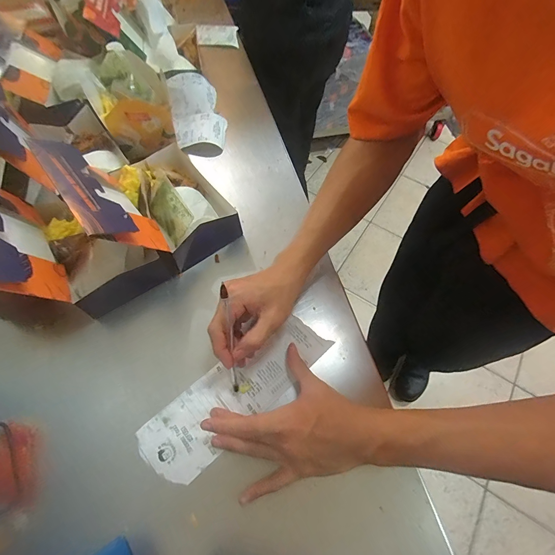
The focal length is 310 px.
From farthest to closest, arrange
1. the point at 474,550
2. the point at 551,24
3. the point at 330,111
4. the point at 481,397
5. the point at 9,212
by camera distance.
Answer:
the point at 330,111, the point at 481,397, the point at 474,550, the point at 9,212, the point at 551,24

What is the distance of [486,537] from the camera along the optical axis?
0.99m

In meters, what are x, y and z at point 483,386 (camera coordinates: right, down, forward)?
(0.790, 0.419, 1.197)

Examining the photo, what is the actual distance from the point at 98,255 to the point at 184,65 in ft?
1.44

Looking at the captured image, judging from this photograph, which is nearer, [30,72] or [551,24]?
[551,24]

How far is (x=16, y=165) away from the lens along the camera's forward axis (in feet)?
1.28

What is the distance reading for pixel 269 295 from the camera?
332mm

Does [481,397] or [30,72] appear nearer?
[30,72]

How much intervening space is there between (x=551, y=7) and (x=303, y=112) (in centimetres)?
89.6

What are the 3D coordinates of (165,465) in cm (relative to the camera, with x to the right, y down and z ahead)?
(-11.7, 19.6, 32.5)

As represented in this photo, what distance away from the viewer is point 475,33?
0.781ft

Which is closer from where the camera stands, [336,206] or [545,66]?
[545,66]

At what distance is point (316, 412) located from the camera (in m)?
0.31

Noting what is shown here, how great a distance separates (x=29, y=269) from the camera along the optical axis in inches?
12.70

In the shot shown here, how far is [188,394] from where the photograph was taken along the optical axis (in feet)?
1.18

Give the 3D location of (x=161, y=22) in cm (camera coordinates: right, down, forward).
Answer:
(-23.5, -51.9, 63.4)

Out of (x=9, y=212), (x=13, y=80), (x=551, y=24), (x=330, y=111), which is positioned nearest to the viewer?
(x=551, y=24)

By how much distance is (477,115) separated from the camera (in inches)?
10.59

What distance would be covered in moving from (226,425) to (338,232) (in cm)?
25.3

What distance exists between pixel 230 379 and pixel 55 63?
2.021 feet

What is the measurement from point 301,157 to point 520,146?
3.344ft

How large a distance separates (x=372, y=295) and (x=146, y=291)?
1139mm

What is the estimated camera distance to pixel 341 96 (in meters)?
1.50
